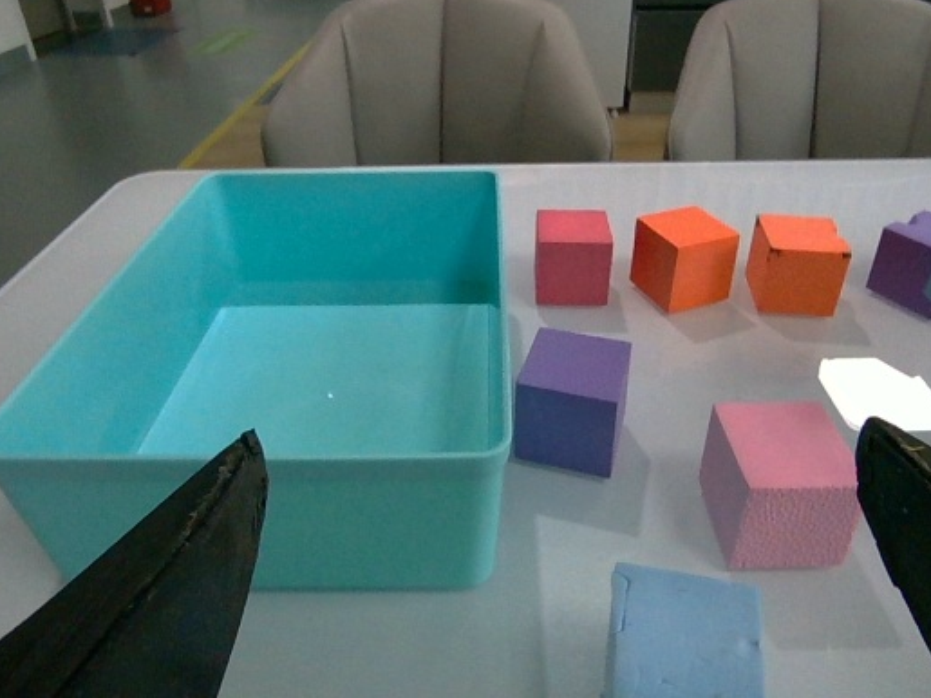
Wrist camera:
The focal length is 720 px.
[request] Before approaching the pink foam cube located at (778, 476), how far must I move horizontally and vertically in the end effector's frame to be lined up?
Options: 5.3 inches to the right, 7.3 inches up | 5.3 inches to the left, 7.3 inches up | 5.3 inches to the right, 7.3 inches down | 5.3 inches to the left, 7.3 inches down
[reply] 5.3 inches to the right, 7.3 inches down
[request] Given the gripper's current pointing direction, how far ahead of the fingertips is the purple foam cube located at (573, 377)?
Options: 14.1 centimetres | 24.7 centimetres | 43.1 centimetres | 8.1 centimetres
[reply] 24.7 centimetres
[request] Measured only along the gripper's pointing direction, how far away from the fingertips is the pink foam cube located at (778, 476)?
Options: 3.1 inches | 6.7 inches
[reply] 6.7 inches
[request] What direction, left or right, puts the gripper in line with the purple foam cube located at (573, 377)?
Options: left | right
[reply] right
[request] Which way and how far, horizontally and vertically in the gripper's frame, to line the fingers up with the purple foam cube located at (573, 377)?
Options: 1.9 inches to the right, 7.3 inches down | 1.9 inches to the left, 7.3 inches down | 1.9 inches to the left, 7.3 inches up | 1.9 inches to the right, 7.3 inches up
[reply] 1.9 inches to the right, 7.3 inches down
